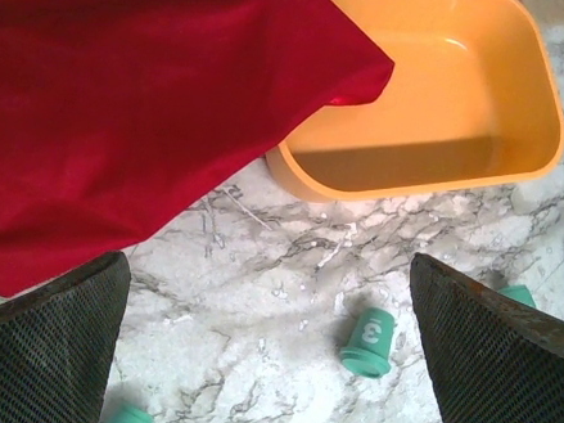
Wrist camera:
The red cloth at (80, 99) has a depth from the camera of 12.7 inches.
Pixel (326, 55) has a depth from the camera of 13.3 inches.
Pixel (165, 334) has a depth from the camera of 13.4 inches.
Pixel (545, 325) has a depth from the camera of 3.6 inches.
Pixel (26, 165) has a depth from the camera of 12.3 inches.
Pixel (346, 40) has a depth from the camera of 13.7 inches.
